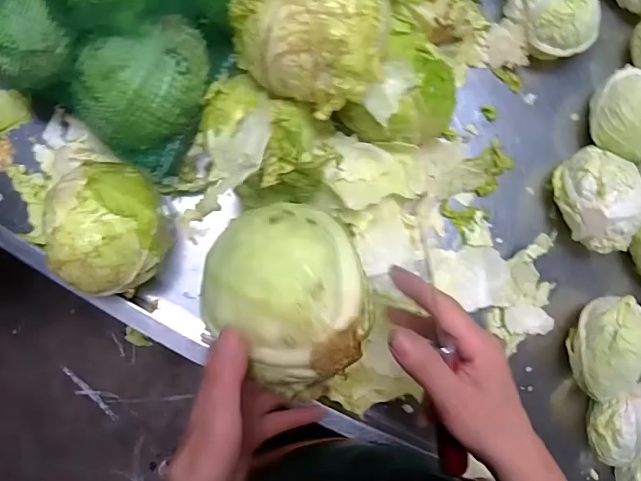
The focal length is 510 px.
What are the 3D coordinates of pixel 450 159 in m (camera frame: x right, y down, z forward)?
(0.129, -0.079, 0.482)

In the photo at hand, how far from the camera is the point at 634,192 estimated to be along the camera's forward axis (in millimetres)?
447

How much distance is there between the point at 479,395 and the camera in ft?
0.912

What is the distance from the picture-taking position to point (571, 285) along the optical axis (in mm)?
535

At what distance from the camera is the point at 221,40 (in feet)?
1.390

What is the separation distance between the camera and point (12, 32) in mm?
340

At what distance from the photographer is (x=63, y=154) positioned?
452 mm

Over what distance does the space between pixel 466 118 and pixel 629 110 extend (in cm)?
18.8

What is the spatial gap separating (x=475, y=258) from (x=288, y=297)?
0.978ft

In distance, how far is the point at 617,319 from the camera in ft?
1.485

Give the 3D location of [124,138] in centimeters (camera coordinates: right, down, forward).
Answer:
(-16.7, -8.9, 40.8)

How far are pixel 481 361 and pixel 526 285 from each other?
0.853 feet

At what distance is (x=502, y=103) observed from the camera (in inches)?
21.02

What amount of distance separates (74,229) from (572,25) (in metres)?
0.522

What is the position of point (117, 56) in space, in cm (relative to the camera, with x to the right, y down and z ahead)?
(-15.8, -14.9, 36.1)

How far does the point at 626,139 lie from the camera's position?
47.1 cm
